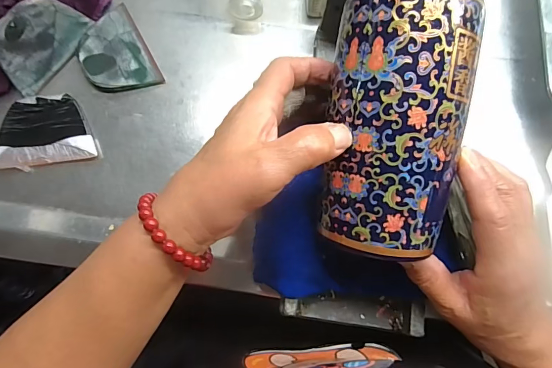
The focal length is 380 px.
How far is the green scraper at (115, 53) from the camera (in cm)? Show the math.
Opposite edges: (111, 7), (153, 86)
Actual span: about 8.0 cm
Apparent span = sqrt((153 - 111)^2 + (86 - 7)^2) = 89 px
Depth = focal length * actual span / apparent span = 380 * 8.0 / 89 = 34.2 cm
